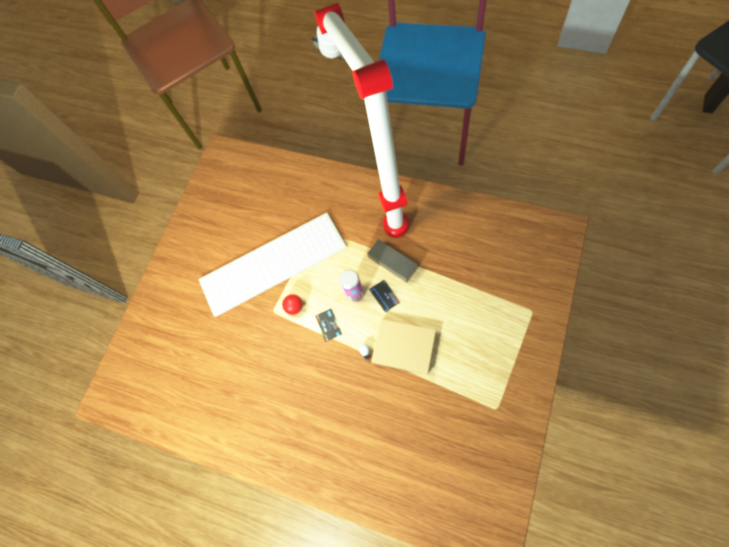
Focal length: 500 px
> In this picture, how far from the camera is the block near (392, 261)? A rough figure will do.
The camera is 1.4 metres from the block near (392, 261).
> Checking: how far is the surface at (271, 261) from my camera right now? A rough figure will do.
About 1.5 metres from the camera.
> Tell me how far into the scene the card near (328, 325) sits, measured from the camera. A rough figure will do.
That's 1.4 metres.
> Find the depth of the surface at (18, 356). A rough figure will do.
About 2.4 metres from the camera.
> Estimate depth: the box near (404, 346). A rough figure will do.
It's roughly 1.3 metres from the lens.
> Please determine how far apart the surface at (271, 261) and the box near (404, 346) are. A rough figure will do.
Roughly 0.5 metres in a straight line.
> How far does the camera sit from the keyboard near (272, 264)? A rough figure will do.
Depth: 1.5 metres.
> Say the depth of the surface at (368, 351). A rough figure will do.
1.3 metres or so.
